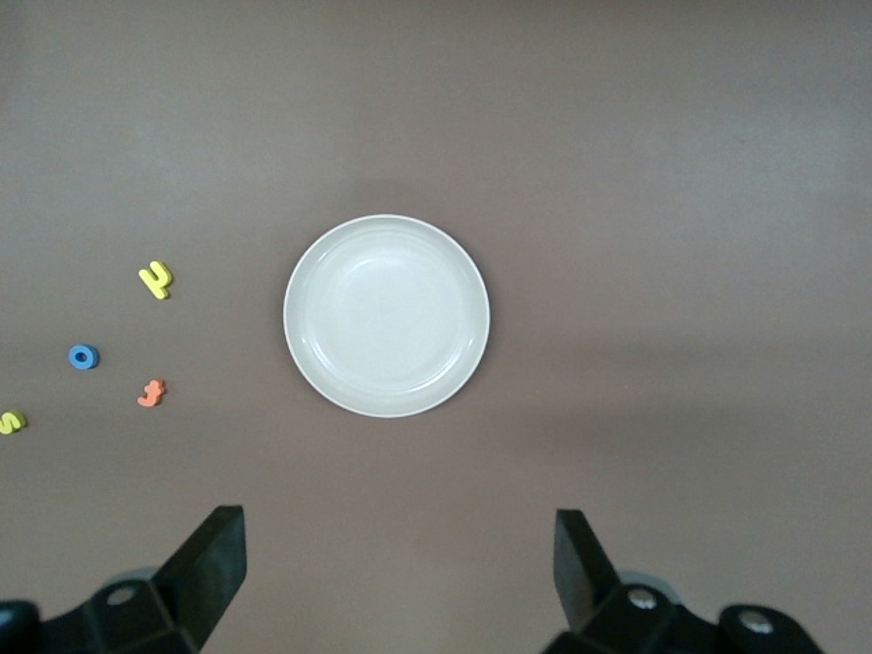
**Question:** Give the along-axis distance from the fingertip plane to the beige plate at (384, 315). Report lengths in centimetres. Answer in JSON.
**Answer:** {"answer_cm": 37.0}

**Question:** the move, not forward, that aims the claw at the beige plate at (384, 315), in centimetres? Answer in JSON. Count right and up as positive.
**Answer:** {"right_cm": -4.0, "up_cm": 3.1}

